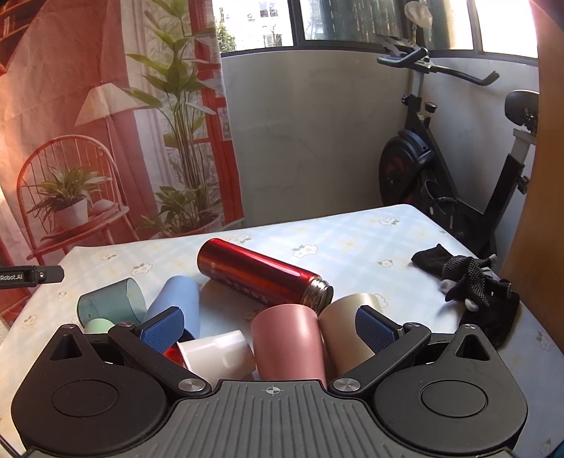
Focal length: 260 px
Which one is closer up, the surface at x=239, y=35 or the surface at x=79, y=191? Answer in a sentence. Answer: The surface at x=79, y=191 is nearer.
how far apart the surface at x=75, y=224 and the pink cup at x=289, y=344
Answer in a sentence. Answer: My estimate is 96.2 centimetres.
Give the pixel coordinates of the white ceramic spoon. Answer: I don't see a white ceramic spoon.
